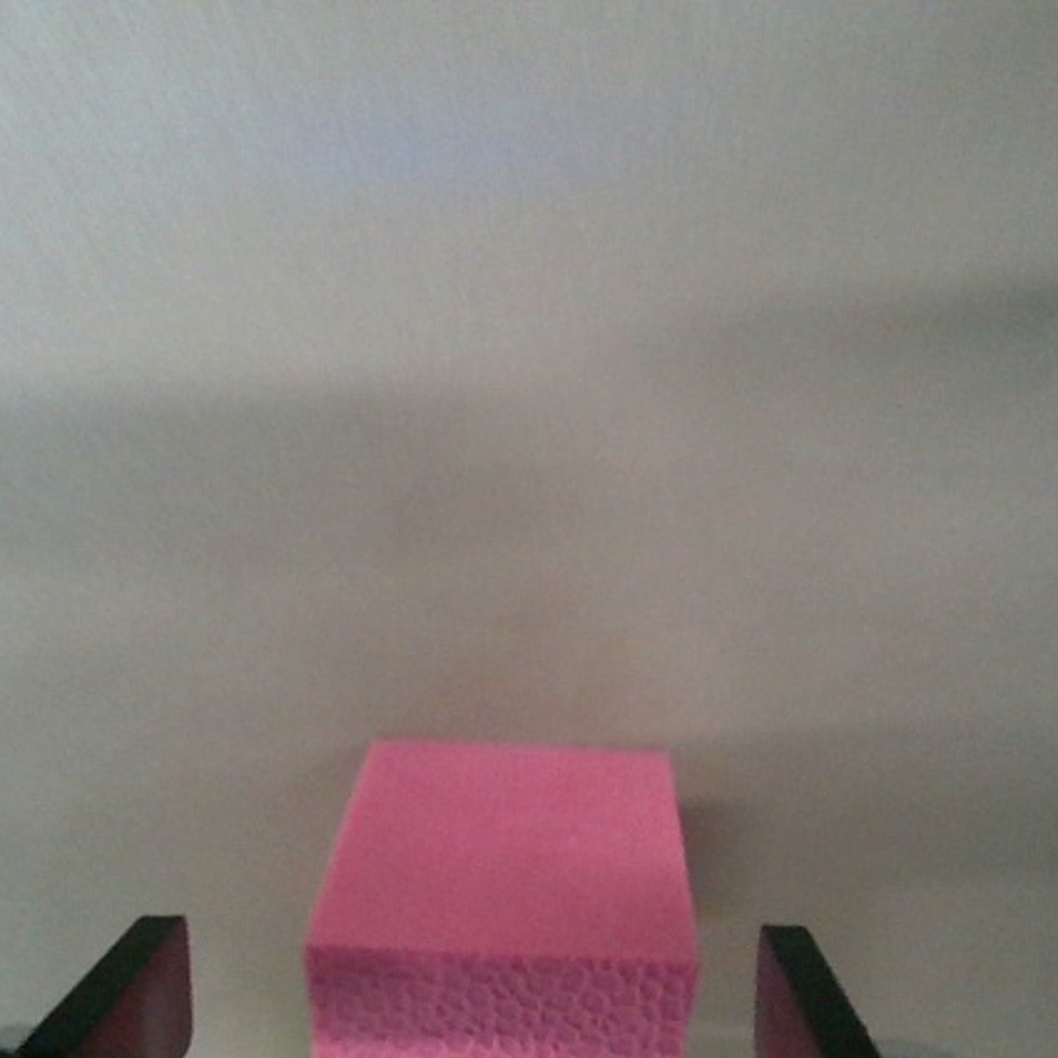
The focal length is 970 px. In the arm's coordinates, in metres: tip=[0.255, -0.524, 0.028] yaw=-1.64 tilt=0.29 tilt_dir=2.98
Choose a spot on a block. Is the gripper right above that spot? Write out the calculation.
Block: at (504, 952)
Going straight down, the gripper lands at: (474, 972)
Gap right in the picture ~ 0.007 m
Gap up in the picture ~ 0.027 m
Picture right, in the arm's axes = (cos(yaw), sin(yaw)) = (cos(-1.64), sin(-1.64)) = (-0.069, -0.998)
Picture up, in the arm's axes = (-sin(yaw), cos(yaw)) = (0.998, -0.069)
Move = gap right * picture right + gap up * picture up = 0.007 * (-0.069, -0.998) + 0.027 * (0.998, -0.069) = (0.026, -0.009) m
New position = tip + move = (0.255, -0.524) + (0.026, -0.009) = (0.281, -0.533) m
Length of the move = sqrt(0.026**2 + (-0.009)**2) = 0.028 m
Lined up (within 0.02 m)? 0.028 >= 0.02, so no
